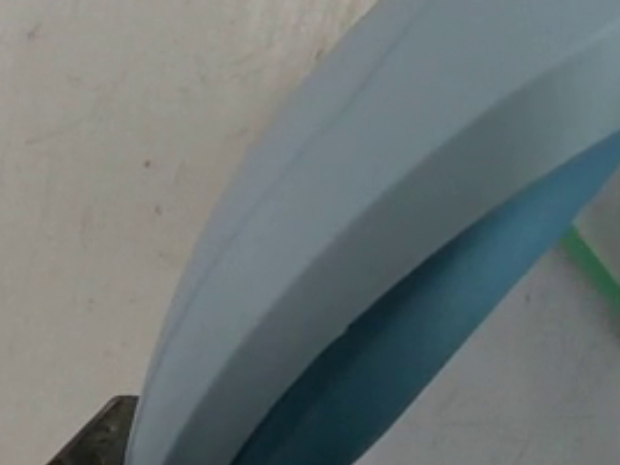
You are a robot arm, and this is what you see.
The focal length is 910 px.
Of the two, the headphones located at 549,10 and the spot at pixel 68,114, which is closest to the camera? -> the headphones located at 549,10
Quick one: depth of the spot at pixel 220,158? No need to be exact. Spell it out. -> seventeen centimetres
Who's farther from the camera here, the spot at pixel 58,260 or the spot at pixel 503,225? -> the spot at pixel 58,260
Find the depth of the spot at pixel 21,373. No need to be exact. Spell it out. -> eighteen centimetres
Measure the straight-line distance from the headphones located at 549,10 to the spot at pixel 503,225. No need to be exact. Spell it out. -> two centimetres
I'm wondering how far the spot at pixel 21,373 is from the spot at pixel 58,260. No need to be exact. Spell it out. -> three centimetres
